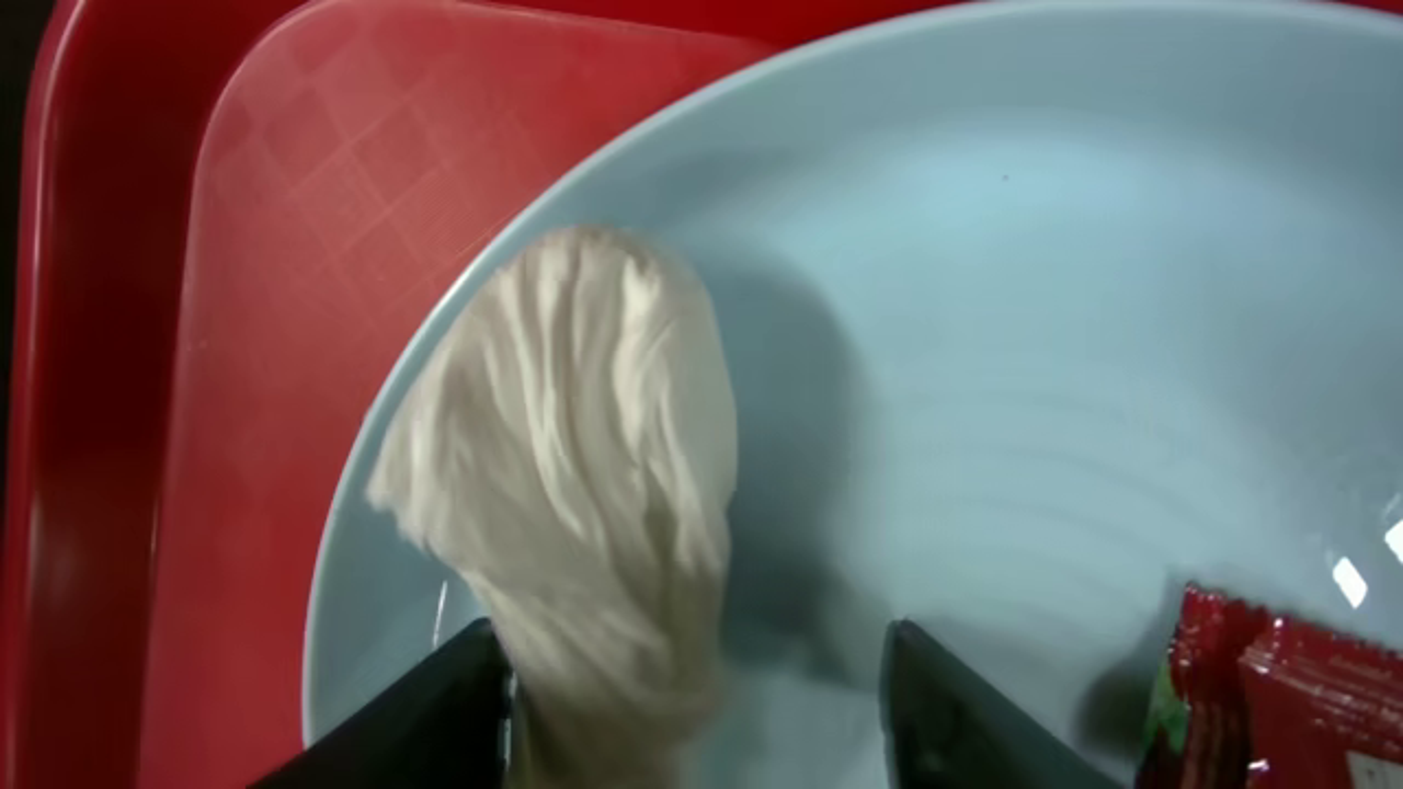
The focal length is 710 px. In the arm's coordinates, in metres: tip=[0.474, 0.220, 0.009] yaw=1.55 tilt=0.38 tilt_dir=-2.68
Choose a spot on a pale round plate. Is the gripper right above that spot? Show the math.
Pale round plate: pixel (1031, 215)
Where the gripper would land: (693, 653)
Offset right in the picture ≈ 0.040 m
Offset up in the picture ≈ 0.058 m
Picture right, in the arm's axes = (cos(yaw), sin(yaw)) = (cos(1.55), sin(1.55)) = (0.021, 1.000)
Picture up, in the arm's axes = (-sin(yaw), cos(yaw)) = (-1.000, 0.021)
Move = offset right × picture right + offset up × picture up = 0.040 × (0.021, 1.000) + 0.058 × (-1.000, 0.021) = (-0.057, 0.041) m
Goal = tip + move = (0.474, 0.220) + (-0.057, 0.041) = (0.417, 0.261) m
Distance to move = √((-0.057)² + 0.041²) = 0.070 m
Lined up (within 0.02 m)? 0.070 ≥ 0.02, so no
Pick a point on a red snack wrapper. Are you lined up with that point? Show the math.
Red snack wrapper: pixel (1322, 680)
Where the gripper would land: (693, 653)
Offset right in the picture ≈ 0.077 m
Offset up in the picture ≈ 0.002 m
Picture right, in the arm's axes = (cos(yaw), sin(yaw)) = (cos(1.55), sin(1.55)) = (0.021, 1.000)
Picture up, in the arm's axes = (-sin(yaw), cos(yaw)) = (-1.000, 0.021)
Move = offset right × picture right + offset up × picture up = 0.077 × (0.021, 1.000) + 0.002 × (-1.000, 0.021) = (0.000, 0.077) m
Goal = tip + move = (0.474, 0.220) + (0.000, 0.077) = (0.474, 0.297) m
Distance to move = √(0.000² + 0.077²) = 0.077 m
Lined up (within 0.02 m)? 0.077 ≥ 0.02, so no
